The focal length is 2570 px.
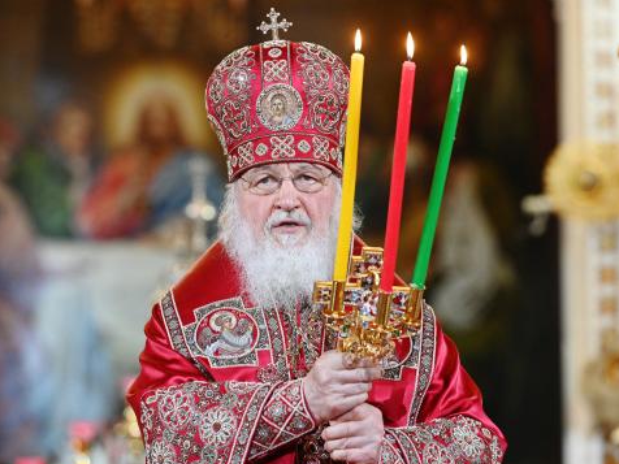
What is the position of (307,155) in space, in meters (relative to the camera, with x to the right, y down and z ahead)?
(0.00, -0.17, 5.76)

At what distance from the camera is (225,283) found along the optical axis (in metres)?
6.02

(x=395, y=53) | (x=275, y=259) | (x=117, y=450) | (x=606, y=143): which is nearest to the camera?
(x=275, y=259)

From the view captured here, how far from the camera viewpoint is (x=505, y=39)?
774 inches

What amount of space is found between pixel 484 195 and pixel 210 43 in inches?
98.6

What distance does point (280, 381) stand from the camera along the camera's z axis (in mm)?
5675

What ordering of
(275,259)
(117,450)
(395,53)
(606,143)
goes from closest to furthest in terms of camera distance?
(275,259) → (117,450) → (606,143) → (395,53)

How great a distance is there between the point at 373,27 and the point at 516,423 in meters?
3.19

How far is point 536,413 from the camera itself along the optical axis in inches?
768

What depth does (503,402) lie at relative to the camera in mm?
19538

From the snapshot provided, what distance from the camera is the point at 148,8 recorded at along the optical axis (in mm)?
20330

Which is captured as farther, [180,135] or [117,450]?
[180,135]

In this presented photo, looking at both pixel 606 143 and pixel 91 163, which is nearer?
pixel 606 143

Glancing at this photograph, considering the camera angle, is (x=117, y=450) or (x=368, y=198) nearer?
(x=117, y=450)

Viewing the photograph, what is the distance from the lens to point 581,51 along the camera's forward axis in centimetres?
1830

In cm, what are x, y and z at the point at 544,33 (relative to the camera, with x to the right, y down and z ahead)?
(177, -150, 1943)

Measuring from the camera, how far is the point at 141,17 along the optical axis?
66.7 feet

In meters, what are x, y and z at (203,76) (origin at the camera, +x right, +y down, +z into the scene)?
(-0.85, -1.24, 20.49)

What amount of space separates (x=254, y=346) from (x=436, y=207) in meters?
1.48

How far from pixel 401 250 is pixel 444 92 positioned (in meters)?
1.28

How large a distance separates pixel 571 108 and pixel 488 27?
1.27 meters

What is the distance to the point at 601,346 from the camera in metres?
17.7

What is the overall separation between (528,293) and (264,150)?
14.0 m
